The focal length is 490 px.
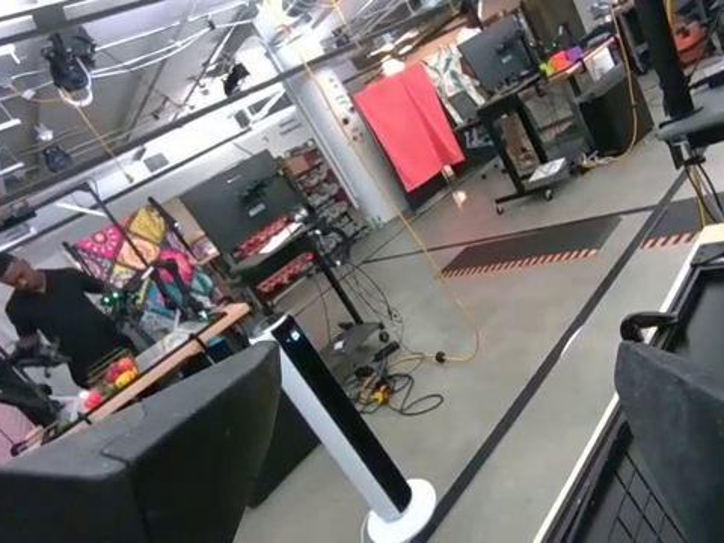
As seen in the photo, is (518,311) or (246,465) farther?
(518,311)

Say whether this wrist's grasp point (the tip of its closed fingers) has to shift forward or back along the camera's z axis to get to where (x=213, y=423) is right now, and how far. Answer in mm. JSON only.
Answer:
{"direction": "back", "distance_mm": 30}

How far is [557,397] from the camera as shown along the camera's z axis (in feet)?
6.568

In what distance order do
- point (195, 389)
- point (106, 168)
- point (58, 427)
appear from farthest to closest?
point (106, 168) > point (58, 427) > point (195, 389)

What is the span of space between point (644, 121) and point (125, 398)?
14.681 feet

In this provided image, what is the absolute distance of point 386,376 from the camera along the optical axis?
303.5 centimetres

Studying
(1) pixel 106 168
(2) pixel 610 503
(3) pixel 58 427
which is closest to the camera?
(2) pixel 610 503

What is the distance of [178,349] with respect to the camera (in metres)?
2.633

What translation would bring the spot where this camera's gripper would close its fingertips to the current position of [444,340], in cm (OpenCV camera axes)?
(49.8, 40.9, 291.7)

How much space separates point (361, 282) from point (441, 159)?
71.45 inches

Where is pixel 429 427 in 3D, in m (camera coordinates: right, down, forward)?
(0.328, 0.756, 2.338)

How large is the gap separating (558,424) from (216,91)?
5058 millimetres

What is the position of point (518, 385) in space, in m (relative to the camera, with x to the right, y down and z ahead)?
(0.730, 0.532, 2.219)

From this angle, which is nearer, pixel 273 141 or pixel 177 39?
pixel 177 39

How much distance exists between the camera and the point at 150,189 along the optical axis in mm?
5076

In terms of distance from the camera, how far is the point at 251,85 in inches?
220.35

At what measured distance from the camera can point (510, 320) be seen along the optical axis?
2773mm

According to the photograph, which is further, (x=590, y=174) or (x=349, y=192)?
(x=349, y=192)

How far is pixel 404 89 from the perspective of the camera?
5505mm

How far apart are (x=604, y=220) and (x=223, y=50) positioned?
14.356 feet

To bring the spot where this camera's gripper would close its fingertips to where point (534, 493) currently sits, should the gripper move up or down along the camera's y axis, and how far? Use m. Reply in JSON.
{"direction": "down", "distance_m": 0.758}

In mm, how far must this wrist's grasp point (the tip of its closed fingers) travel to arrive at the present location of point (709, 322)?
697

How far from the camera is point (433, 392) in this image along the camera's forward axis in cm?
258.0

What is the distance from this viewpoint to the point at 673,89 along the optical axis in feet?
3.152

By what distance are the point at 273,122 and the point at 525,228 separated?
3.285 m

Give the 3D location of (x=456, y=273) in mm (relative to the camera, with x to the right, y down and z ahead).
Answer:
(764, 18, 3889)

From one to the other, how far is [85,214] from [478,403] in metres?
3.787
